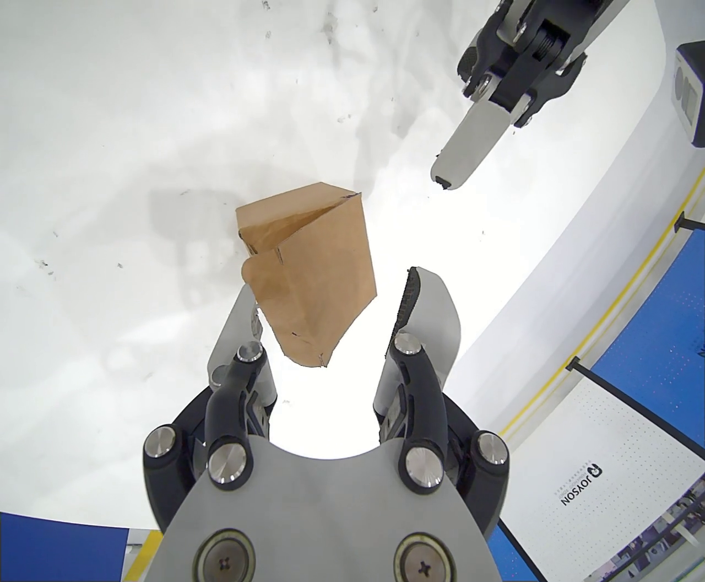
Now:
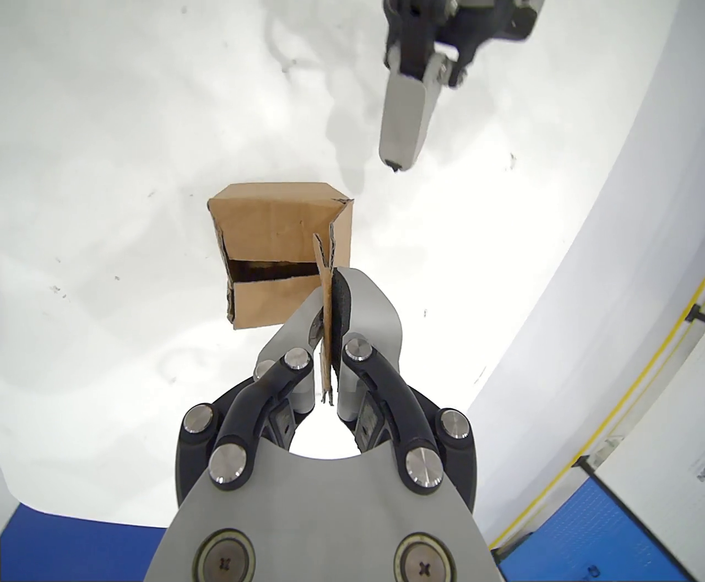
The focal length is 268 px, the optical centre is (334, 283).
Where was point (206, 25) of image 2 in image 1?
[285, 58]
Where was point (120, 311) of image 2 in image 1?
[111, 299]
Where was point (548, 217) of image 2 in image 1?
[496, 279]
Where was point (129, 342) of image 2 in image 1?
[111, 331]
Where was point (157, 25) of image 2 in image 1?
[239, 41]
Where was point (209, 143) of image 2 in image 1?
[255, 161]
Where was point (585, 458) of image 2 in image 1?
hidden
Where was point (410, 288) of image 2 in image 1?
[387, 317]
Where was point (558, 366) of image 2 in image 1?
[464, 389]
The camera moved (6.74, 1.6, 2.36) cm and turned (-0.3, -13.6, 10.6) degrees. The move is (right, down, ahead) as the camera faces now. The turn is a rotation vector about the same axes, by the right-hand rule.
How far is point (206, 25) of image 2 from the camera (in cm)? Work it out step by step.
Same point in image 1: (285, 58)
Lens distortion: too large to triangulate
Depth by eye: about 17.6 cm
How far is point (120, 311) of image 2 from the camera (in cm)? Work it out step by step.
Same point in image 1: (111, 299)
Lens distortion: small
With the camera's turn undone = (111, 299) rotated by (0.3, 13.6, -10.6) degrees = (207, 325)
Shift in x = 207 - 120 = 87 px
Pixels from centre = 207 - 334 = -127 px
Depth = (focal length * move right - pixels from centre * move ahead) / shift = (268 * 6.74 - (-127) * 2.36) / 87 = (1806.32 - (-299.72)) / 87 = 2106.04 / 87 = 24.2 cm
